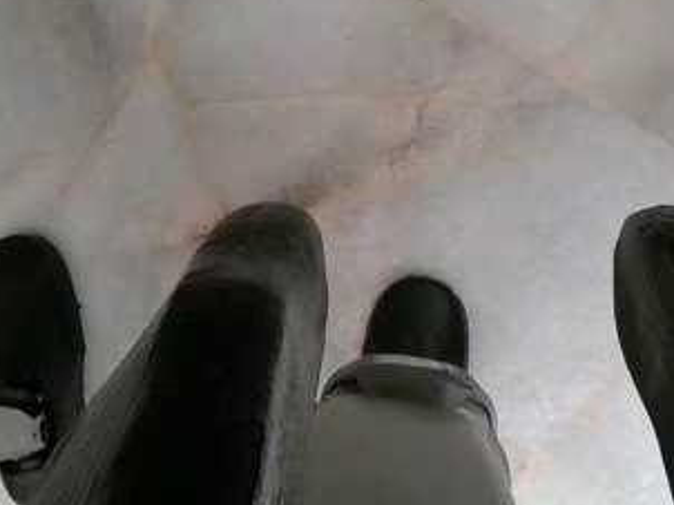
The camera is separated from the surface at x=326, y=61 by 64.2 centimeters.
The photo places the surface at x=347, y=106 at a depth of 64.1 centimeters.
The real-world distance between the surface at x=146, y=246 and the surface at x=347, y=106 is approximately 18.0 centimeters.
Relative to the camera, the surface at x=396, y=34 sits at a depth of 63.5 centimeters.
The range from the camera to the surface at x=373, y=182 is 64.0 centimeters.
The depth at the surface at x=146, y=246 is 66.5 centimeters.
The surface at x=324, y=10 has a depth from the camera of 64.1 centimeters.
